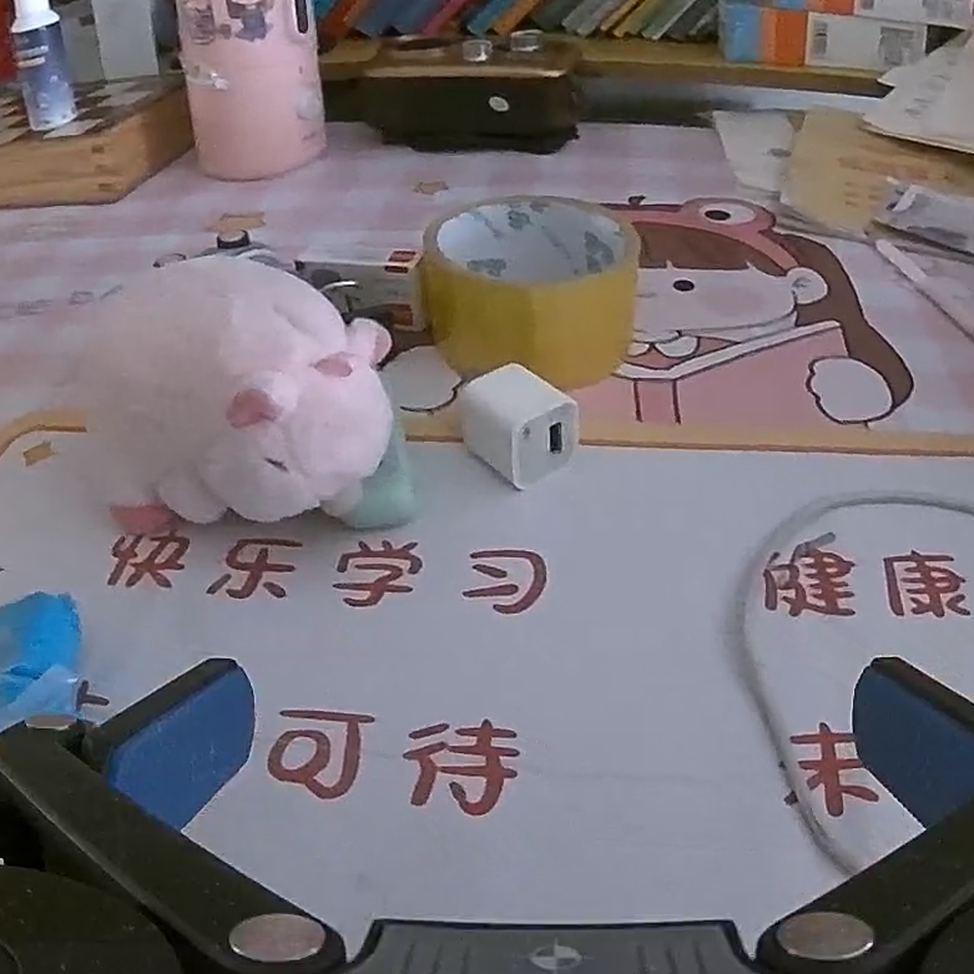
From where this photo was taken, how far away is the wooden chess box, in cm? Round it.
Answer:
51
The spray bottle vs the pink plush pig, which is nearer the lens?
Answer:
pink plush pig
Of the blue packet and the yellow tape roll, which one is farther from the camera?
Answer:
yellow tape roll
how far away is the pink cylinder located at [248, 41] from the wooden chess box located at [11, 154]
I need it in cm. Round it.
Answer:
18
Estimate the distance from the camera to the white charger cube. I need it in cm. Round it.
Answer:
28
